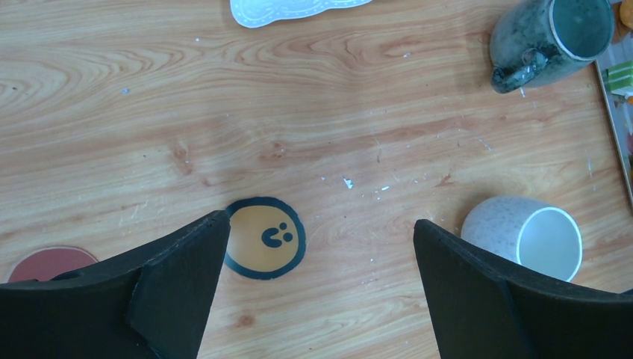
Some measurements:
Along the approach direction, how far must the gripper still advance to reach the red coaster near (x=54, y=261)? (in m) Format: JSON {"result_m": 0.042}
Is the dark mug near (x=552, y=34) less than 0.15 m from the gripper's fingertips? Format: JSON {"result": false}
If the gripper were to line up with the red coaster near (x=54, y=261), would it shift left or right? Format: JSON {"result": "left"}
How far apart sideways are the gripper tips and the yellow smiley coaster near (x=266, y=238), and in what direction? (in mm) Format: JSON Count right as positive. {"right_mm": -56}
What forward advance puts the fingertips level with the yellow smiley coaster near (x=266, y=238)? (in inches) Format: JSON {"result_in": 3.2}
